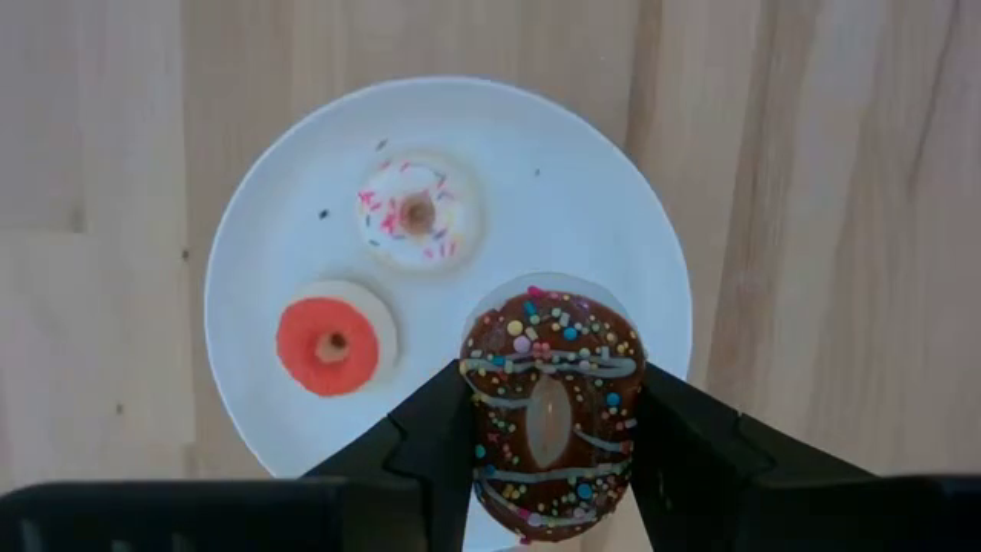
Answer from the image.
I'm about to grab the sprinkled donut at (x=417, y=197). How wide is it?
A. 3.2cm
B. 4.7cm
B
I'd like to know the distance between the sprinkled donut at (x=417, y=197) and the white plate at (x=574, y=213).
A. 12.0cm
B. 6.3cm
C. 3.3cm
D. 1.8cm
B
